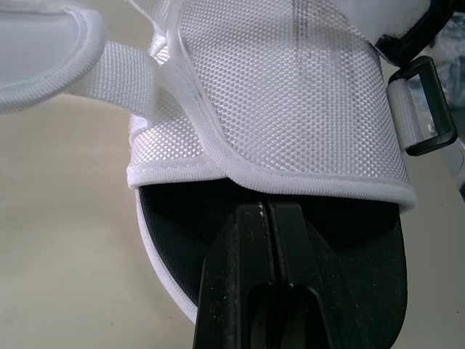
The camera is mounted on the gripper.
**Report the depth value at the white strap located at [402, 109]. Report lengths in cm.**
About 10.7 centimetres

